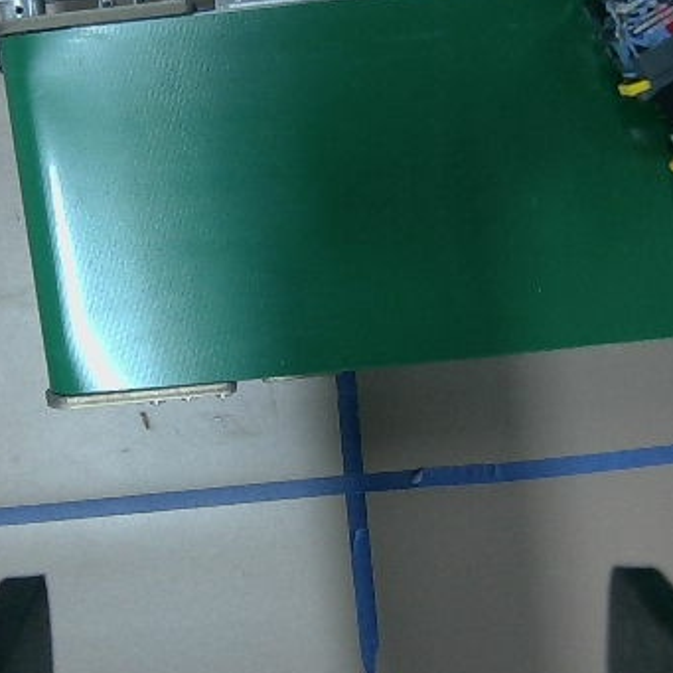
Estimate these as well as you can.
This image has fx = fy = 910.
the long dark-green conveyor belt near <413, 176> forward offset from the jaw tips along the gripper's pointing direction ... 21 centimeters.
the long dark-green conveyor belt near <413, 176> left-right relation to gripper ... Right.
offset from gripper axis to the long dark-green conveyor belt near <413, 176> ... 5 centimeters to the right, 7 centimeters up.
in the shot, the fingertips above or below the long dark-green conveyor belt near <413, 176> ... Below.
